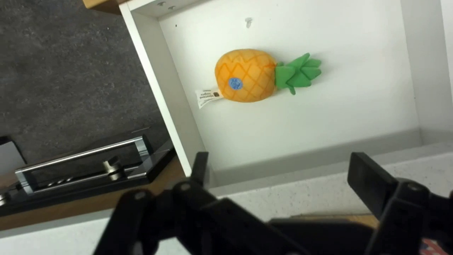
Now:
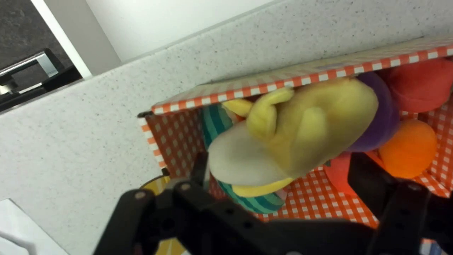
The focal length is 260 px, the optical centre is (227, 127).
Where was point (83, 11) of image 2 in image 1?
[193, 128]
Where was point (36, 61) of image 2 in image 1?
[133, 142]
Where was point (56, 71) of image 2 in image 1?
[148, 153]
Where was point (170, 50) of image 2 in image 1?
[272, 189]
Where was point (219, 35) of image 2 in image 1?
[313, 185]
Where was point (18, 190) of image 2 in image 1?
out of view
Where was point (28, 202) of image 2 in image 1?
out of view
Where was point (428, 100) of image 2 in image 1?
out of view
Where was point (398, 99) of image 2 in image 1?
out of view
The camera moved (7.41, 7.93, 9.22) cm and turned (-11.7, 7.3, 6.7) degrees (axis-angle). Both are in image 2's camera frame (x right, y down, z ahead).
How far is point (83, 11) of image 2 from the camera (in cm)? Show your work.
In image 1: (193, 128)
Lens distortion: small
Without the rotation = (193, 128) rotated by (11.7, -7.3, -6.7) degrees = (155, 80)
Disparity in x = 155 − 83 = 72 px
Pixels from centre = 155 − 227 = -72 px
Depth = (focal length × move right − pixels from centre × move ahead) / disparity = (260 × 7.41 − (-72) × 9.22) / 72 = (1926.6 − (-663.84)) / 72 = 2590.44 / 72 = 36.0 cm
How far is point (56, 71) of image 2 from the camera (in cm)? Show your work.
In image 1: (148, 153)
Lens distortion: small
Without the rotation = (148, 153) rotated by (11.7, -7.3, -6.7) degrees = (111, 111)
Disparity in x = 111 − 56 = 55 px
Pixels from centre = 111 − 227 = -116 px
Depth = (focal length × move right − pixels from centre × move ahead) / disparity = (260 × 7.41 − (-116) × 9.22) / 55 = (1926.6 − (-1069.52)) / 55 = 2996.12 / 55 = 54.5 cm
